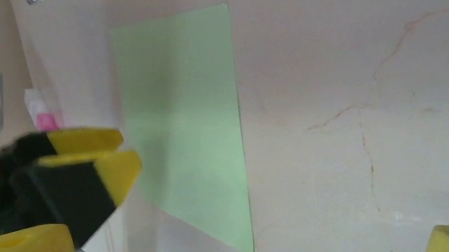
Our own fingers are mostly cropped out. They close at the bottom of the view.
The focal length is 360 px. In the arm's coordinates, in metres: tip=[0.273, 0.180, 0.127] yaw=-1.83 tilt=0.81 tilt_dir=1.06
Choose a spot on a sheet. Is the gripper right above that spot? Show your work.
Sheet: at (188, 126)
Going straight down, the gripper lands at: (420, 139)
Gap right in the picture: about -0.193 m
Gap up in the picture: about -0.039 m (measured in the arm's xy plane; from this camera angle, the point appears above the landing spot)
Picture right, in the arm's axes = (cos(yaw), sin(yaw)) = (cos(-1.83), sin(-1.83)) = (-0.256, -0.967)
Picture up, in the arm's axes = (-sin(yaw), cos(yaw)) = (0.967, -0.256)
Move = gap right * picture right + gap up * picture up = -0.193 * (-0.256, -0.967) + (-0.039) * (0.967, -0.256) = (0.012, 0.197) m
New position = tip + move = (0.273, 0.180) + (0.012, 0.197) = (0.285, 0.377) m
Distance to move = sqrt(0.012^2 + 0.197^2) = 0.197 m
Lined up (within 0.02 m)? 0.197 >= 0.02, so no
